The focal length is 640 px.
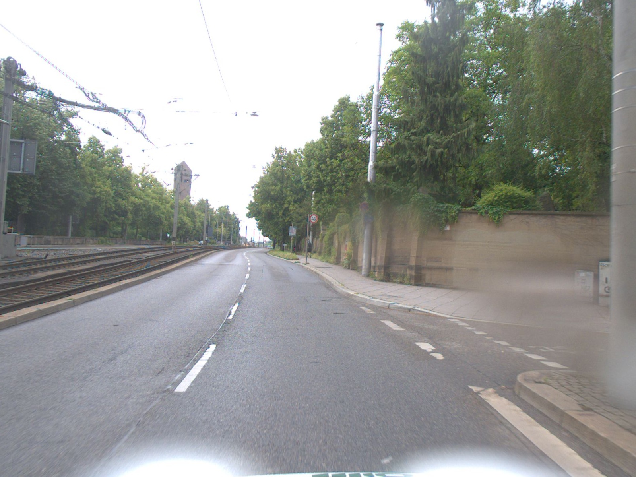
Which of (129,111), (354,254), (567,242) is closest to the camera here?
(567,242)

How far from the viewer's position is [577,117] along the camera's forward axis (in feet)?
69.8

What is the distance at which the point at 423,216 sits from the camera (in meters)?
23.5

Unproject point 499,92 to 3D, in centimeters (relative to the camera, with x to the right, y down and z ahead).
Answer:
(731, -563, 2574)

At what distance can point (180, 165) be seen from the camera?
61.0 metres

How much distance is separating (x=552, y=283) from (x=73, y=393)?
18.9 m

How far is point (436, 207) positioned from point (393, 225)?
247 cm

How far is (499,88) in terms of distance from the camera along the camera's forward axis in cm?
2564

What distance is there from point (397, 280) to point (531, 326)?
38.5 ft

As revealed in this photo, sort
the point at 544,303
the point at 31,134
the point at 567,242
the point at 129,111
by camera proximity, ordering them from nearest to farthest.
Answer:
the point at 544,303 → the point at 567,242 → the point at 129,111 → the point at 31,134

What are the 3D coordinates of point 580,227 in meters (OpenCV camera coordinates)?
(8.97, -0.35, 21.77)

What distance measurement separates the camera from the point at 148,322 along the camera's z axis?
11500 mm

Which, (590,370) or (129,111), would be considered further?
(129,111)

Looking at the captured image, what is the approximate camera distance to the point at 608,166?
21.9m

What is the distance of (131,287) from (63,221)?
194 feet

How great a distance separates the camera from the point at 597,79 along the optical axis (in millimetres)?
20237

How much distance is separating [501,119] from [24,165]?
35.7 metres

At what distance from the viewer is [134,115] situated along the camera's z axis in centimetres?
2778

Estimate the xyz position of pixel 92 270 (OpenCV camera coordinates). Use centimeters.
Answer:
(-898, 123, 2572)

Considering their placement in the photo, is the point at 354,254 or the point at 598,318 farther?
the point at 354,254

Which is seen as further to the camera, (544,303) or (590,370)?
(544,303)

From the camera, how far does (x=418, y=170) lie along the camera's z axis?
24347 millimetres

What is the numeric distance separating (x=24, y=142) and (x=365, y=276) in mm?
31777
